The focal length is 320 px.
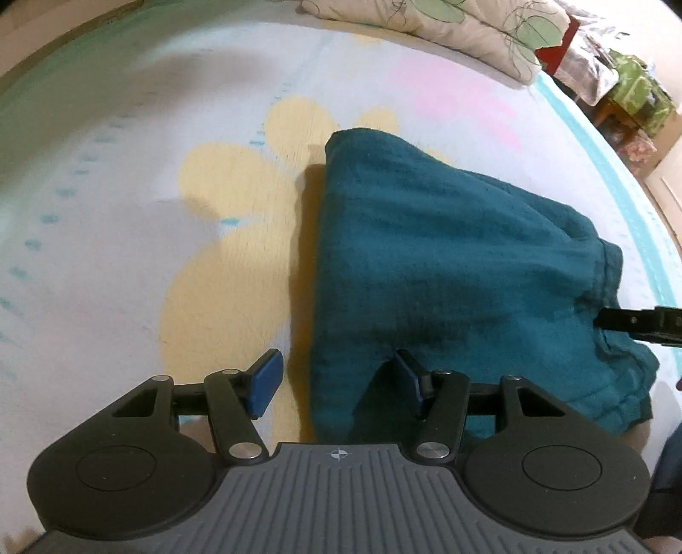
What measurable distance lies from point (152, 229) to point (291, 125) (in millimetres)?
165

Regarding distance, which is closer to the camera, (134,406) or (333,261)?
(134,406)

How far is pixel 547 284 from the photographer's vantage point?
6.99 inches

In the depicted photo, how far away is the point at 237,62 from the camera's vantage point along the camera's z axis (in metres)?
0.341

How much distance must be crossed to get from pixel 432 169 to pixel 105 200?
0.805 ft

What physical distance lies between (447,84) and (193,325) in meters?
0.505

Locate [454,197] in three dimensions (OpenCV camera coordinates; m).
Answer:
(0.074, -0.056, 0.189)

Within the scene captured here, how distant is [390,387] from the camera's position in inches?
5.62

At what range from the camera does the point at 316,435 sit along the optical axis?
136mm

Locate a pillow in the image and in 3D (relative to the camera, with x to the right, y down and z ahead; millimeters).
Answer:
(448, 25), at (247, -583, 504)

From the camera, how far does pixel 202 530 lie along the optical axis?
0.038 metres

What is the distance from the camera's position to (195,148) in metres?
0.239

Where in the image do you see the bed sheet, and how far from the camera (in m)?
(127, 212), 0.193 m

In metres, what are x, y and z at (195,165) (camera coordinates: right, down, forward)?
(-0.117, -0.098, 0.228)

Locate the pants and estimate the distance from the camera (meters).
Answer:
(448, 272), 0.167 meters

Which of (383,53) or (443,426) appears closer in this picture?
(443,426)

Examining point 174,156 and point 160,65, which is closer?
point 174,156

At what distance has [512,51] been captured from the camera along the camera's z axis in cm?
51.4

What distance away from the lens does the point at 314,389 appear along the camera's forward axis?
144mm

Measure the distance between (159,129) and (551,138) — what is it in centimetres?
58.4
